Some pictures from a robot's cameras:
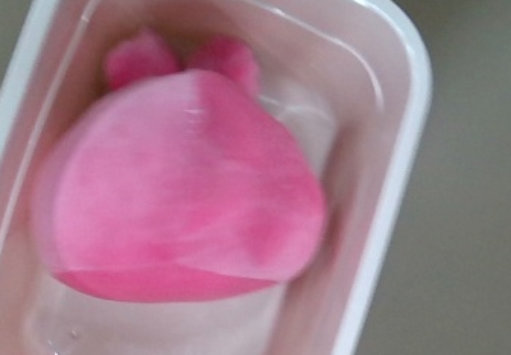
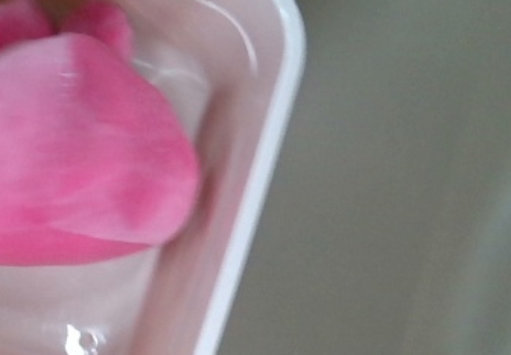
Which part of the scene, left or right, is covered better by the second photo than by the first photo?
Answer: right
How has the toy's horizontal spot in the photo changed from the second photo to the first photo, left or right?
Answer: right
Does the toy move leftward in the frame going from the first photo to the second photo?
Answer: yes
